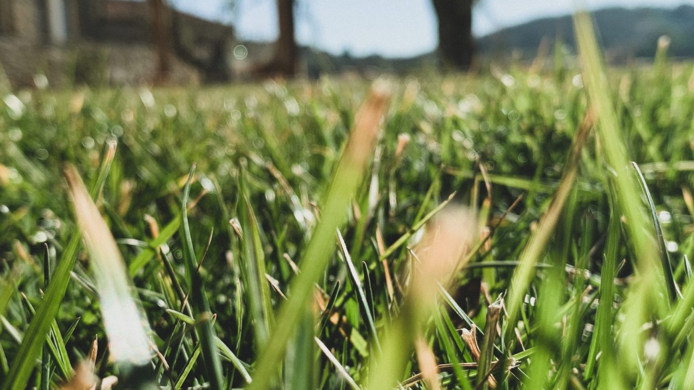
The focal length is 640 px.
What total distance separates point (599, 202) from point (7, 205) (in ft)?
3.31

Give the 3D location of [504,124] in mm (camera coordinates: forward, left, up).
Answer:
(1217, -298, 135)

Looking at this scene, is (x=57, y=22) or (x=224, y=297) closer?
(x=224, y=297)

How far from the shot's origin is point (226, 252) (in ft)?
2.62

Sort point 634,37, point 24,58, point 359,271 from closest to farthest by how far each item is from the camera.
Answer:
point 359,271, point 24,58, point 634,37

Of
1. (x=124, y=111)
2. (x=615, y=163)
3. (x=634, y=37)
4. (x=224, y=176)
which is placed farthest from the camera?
(x=634, y=37)

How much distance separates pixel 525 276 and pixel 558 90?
1304mm

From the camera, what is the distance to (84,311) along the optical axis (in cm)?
65

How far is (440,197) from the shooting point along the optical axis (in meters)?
0.90

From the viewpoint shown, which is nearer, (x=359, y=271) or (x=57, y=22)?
(x=359, y=271)

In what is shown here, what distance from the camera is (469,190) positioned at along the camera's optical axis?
75cm

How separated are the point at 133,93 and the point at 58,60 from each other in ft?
48.1

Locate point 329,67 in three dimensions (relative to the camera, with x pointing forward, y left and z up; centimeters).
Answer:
(210, 6, 43)

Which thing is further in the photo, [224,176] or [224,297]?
[224,176]

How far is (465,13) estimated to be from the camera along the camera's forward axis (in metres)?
12.5

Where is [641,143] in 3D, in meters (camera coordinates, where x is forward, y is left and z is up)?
(1.04, -0.47, 0.08)

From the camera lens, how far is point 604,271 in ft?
1.03

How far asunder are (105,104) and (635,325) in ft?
7.79

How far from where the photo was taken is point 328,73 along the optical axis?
219 centimetres

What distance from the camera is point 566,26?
3609 centimetres

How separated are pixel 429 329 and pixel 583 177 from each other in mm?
518

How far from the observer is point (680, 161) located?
105 cm

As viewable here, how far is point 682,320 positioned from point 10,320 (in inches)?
23.4
